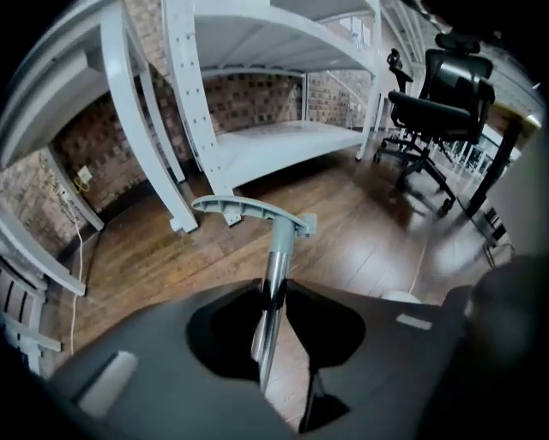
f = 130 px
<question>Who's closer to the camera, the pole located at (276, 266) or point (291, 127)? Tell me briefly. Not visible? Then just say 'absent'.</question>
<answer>Should be the pole located at (276, 266).</answer>
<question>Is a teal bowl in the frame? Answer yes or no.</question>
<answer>no</answer>
